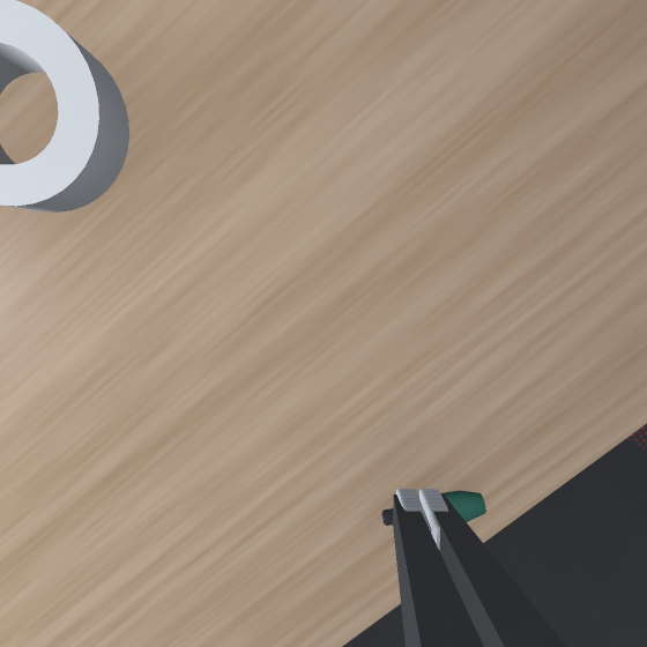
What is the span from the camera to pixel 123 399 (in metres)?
0.150

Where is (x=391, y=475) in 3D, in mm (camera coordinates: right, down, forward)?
(26, 58, 156)

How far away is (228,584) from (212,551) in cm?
1.6

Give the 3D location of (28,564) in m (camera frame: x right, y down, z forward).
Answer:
(-0.115, 0.094, 0.160)

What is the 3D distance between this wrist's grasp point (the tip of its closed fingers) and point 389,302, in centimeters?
7.1

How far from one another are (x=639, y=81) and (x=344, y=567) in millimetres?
202

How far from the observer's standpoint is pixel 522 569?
469mm

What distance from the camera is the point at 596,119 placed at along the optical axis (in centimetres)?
13.6

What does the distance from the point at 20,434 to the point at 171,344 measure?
6.7 centimetres

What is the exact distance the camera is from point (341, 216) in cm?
14.0

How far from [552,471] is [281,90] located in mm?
168

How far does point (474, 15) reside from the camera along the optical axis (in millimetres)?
130

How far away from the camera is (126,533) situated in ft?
0.521

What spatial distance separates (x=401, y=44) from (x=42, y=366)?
165 millimetres

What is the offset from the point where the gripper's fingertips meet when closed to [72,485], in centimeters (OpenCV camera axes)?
(-12.7, -0.2, 1.3)

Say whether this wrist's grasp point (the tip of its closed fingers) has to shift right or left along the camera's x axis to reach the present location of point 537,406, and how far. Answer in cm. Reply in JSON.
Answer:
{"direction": "right", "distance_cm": 4.7}

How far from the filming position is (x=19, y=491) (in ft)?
0.510

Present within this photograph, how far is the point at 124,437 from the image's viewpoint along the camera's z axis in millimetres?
152

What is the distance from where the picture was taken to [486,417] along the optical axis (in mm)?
153

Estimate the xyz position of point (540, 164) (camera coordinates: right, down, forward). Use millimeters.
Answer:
(73, -53, 138)

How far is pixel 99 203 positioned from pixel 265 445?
102 mm
